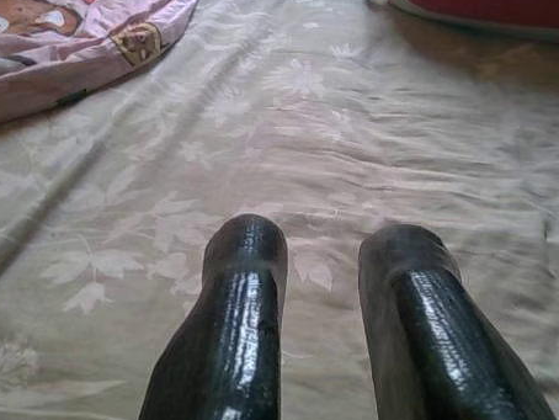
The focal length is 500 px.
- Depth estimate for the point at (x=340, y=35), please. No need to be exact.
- 73 centimetres.
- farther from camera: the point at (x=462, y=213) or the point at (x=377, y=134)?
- The point at (x=377, y=134).
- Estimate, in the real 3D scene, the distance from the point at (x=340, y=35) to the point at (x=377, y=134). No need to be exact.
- 25 centimetres.
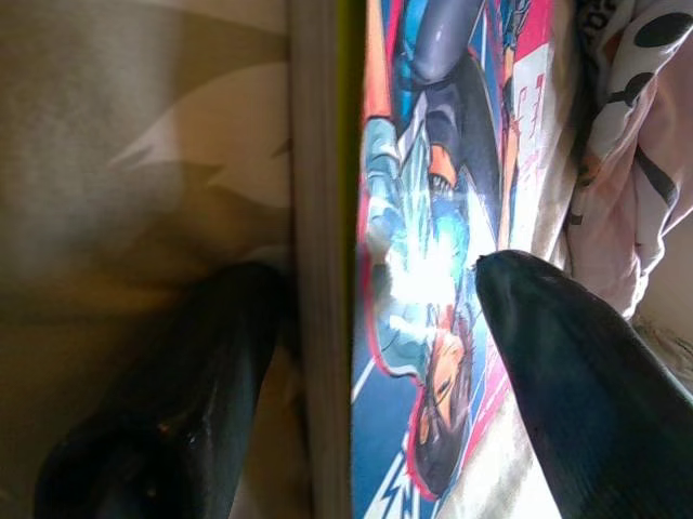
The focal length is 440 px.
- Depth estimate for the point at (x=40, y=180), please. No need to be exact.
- 6 centimetres.
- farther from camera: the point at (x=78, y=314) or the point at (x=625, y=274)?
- The point at (x=625, y=274).
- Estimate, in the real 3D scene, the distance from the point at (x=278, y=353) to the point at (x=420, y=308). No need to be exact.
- 4 centimetres.
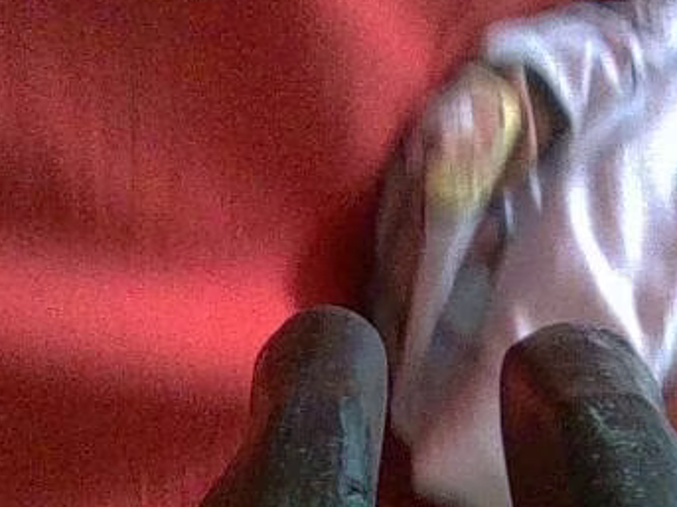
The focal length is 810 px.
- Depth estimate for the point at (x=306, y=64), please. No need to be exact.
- 18 centimetres.
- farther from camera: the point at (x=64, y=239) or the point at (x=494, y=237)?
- The point at (x=494, y=237).
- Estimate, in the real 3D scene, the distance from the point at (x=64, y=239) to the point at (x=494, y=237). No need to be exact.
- 17 centimetres.
